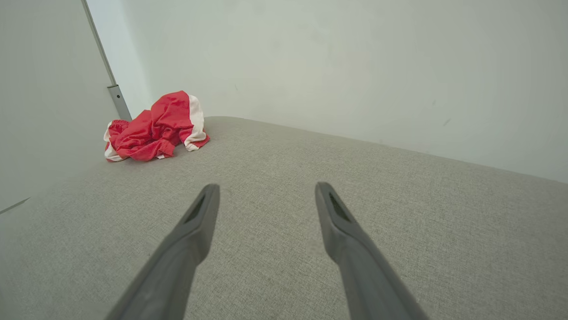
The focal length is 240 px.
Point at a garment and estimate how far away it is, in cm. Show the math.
Location: (155, 127)
Endpoints: (106, 143), (203, 116)
Span in the image = sqrt((203 - 106)**2 + (143 - 116)**2) = 101 px
Real span ~ 18.0 cm
Depth = focal length * real span / span in the image = 240 * 18.0 / 101 = 42.8 cm
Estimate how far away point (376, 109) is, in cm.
55.7
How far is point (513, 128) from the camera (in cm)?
43.0
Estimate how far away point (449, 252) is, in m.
0.208
